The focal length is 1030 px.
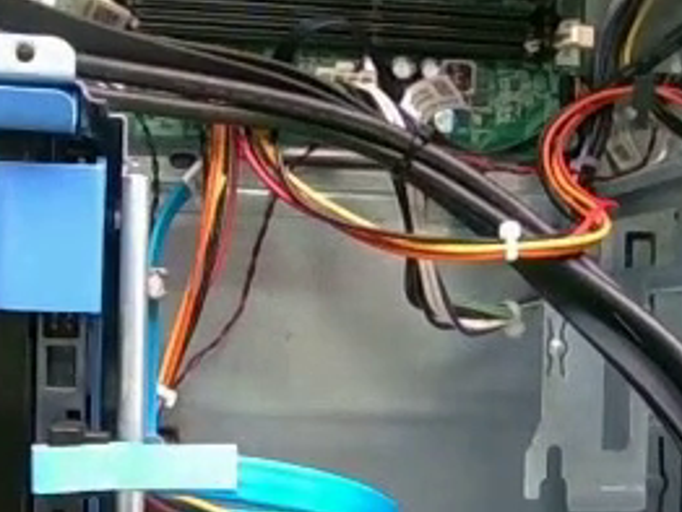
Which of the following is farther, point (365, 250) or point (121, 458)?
point (365, 250)

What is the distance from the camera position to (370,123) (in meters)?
0.273

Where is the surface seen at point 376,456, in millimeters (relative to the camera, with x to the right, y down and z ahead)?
(12, 69, 349)

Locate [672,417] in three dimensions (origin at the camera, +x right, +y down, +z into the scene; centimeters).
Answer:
(7.5, 3.7, 23.8)

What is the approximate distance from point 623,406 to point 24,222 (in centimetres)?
19.3

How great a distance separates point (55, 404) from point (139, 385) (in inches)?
0.65

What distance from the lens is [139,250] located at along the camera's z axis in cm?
19.2

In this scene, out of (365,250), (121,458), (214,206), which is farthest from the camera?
(365,250)

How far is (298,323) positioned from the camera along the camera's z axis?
34.8 cm

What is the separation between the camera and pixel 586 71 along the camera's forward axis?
35.0 centimetres

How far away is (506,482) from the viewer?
1.175 feet

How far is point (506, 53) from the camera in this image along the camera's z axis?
34.7cm

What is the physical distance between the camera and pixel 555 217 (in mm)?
358

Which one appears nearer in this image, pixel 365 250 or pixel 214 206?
pixel 214 206

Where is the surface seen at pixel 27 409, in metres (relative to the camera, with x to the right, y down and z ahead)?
(-0.056, 0.027, 0.179)

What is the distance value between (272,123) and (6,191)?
0.335ft

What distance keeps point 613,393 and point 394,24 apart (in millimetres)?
134

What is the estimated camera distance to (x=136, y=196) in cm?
19.2

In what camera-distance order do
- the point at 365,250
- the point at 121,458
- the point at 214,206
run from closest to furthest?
the point at 121,458, the point at 214,206, the point at 365,250

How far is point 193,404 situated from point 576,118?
15.0 cm

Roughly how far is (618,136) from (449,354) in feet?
0.300

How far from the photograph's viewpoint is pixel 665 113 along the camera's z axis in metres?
0.345
